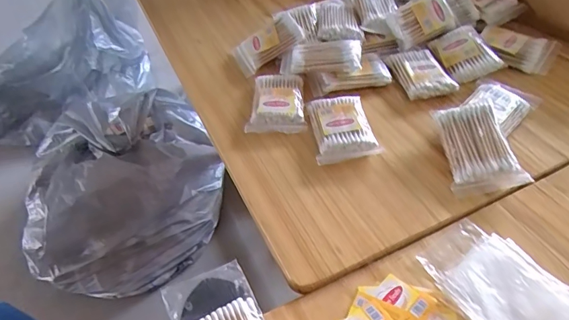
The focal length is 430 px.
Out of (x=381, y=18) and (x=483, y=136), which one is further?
(x=381, y=18)

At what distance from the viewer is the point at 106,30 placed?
3.981 feet

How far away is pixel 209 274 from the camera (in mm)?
354

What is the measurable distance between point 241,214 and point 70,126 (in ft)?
1.370

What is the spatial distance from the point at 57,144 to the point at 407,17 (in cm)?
78.4

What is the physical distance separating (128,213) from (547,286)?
718mm

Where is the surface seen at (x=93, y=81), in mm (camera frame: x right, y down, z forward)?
(-564, -232, 1264)

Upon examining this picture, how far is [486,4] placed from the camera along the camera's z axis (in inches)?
21.55

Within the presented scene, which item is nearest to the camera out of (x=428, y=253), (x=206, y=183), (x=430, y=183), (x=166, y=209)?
(x=428, y=253)

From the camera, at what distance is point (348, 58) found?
481mm

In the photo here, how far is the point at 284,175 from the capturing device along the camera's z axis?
413mm

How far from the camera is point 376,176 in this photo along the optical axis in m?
0.405

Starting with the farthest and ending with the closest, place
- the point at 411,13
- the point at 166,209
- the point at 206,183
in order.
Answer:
the point at 206,183
the point at 166,209
the point at 411,13

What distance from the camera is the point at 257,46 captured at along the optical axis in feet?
1.762

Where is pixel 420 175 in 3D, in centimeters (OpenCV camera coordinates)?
(12.7, 1.4, 40.1)

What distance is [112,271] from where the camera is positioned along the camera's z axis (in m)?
0.831

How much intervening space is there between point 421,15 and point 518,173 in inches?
9.15

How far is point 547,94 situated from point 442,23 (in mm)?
142

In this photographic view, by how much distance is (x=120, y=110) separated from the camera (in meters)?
0.883

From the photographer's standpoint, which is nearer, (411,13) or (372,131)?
(372,131)

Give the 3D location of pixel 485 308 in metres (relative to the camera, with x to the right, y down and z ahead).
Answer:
(0.147, 0.109, 0.312)

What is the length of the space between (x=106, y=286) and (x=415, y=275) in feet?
2.298

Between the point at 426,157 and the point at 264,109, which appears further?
the point at 264,109
